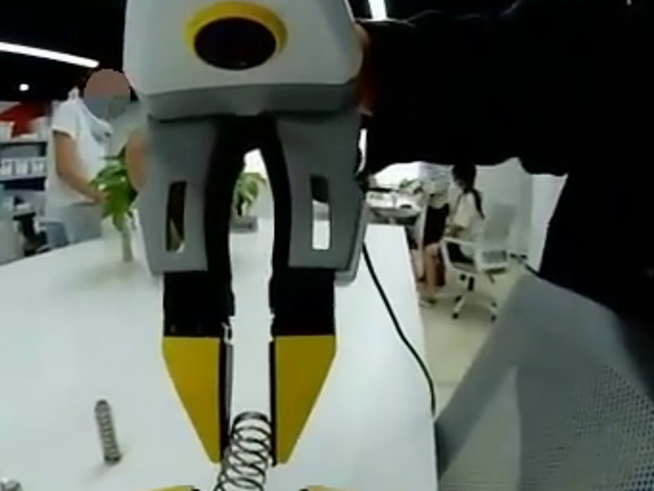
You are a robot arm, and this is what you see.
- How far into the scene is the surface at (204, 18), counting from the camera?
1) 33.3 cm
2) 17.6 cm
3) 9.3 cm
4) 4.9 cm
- 3) 9.3 cm
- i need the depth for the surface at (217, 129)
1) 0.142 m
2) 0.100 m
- 1) 0.142 m
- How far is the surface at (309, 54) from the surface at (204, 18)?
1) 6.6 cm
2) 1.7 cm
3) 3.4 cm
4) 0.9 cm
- 3) 3.4 cm
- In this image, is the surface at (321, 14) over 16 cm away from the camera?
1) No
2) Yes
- 1) No
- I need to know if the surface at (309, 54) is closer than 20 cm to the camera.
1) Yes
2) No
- 1) Yes
